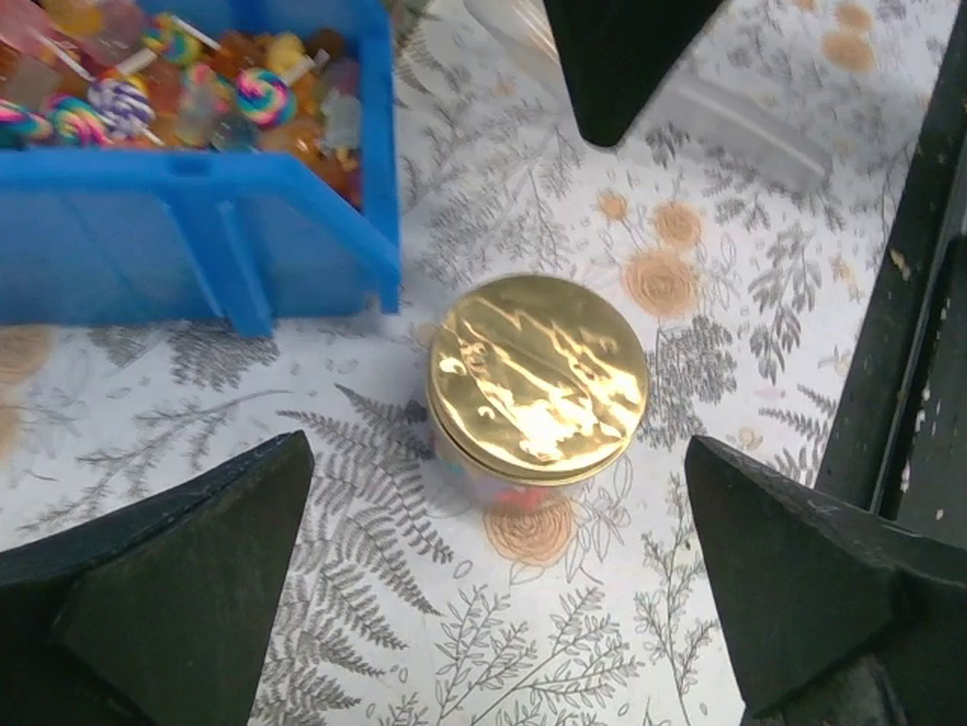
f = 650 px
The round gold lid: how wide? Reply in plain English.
That'd be about 0.081 m.
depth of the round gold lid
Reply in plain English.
Its depth is about 0.239 m.
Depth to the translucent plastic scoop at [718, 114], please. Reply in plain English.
The camera is 0.408 m from the translucent plastic scoop at [718, 114].
